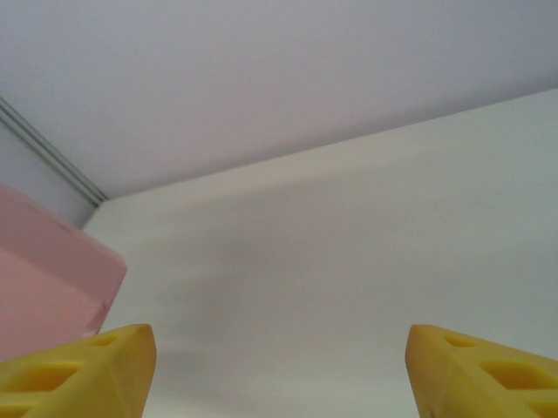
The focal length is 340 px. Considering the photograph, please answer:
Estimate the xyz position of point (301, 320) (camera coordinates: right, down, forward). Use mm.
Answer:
(25, 134, 409)

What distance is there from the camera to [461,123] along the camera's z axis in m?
0.504

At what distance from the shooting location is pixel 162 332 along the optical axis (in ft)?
1.640

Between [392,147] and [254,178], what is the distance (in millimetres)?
264

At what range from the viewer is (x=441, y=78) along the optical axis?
1.774 feet

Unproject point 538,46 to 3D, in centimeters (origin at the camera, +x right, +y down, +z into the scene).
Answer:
(36.7, -23.1, 48.0)

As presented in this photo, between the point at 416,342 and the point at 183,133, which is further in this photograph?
the point at 183,133

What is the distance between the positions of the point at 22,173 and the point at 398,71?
84.7 cm

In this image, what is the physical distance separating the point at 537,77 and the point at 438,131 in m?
0.168

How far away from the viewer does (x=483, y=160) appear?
44.1 centimetres

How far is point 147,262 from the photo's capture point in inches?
25.17

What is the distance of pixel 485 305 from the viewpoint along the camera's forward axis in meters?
0.327

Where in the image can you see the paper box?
[44, 287]

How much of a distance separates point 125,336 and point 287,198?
502 millimetres

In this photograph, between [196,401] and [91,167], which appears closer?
[196,401]

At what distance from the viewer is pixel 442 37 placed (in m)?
0.494

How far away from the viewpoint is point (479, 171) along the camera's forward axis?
16.99 inches

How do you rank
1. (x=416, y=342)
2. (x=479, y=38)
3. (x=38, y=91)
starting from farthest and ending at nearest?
(x=38, y=91) → (x=479, y=38) → (x=416, y=342)
